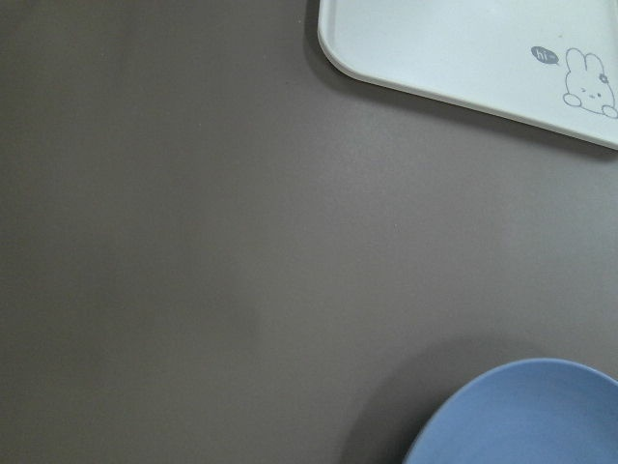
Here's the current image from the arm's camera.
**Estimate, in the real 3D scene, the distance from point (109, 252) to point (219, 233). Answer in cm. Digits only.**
6

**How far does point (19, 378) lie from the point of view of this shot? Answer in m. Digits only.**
0.21

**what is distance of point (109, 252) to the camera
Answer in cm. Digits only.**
24

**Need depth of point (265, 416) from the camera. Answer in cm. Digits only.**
24

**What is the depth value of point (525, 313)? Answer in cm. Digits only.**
31

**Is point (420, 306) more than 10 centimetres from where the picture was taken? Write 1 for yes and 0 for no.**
1

